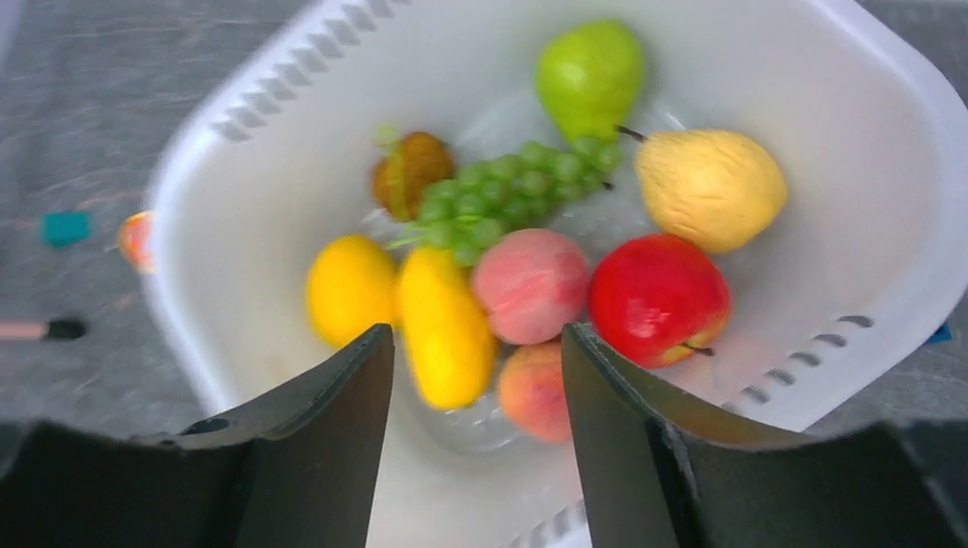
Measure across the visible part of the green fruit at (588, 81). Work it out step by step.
Actual size ≈ 7.1 cm
Edges: (536, 82), (644, 80)
Size in the image = √((644 − 536)² + (82 − 80)²) = 108 px
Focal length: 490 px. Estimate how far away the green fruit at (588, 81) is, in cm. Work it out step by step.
Depth = focal length × actual size / size in the image = 490 × 7.1 / 108 = 32.2 cm
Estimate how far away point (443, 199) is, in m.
0.328
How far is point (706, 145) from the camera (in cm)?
29.0
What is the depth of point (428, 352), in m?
0.321
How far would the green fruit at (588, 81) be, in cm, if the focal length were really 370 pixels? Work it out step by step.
Depth = focal length × actual size / size in the image = 370 × 7.1 / 108 = 24.3 cm
